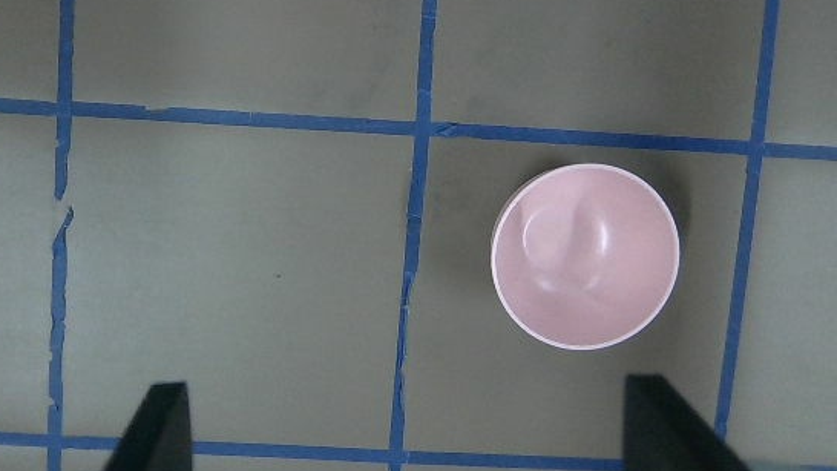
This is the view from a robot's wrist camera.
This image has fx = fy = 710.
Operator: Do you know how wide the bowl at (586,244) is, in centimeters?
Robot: Just about 11.7 centimeters.
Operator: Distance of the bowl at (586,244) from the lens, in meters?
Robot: I'd estimate 0.500 meters.
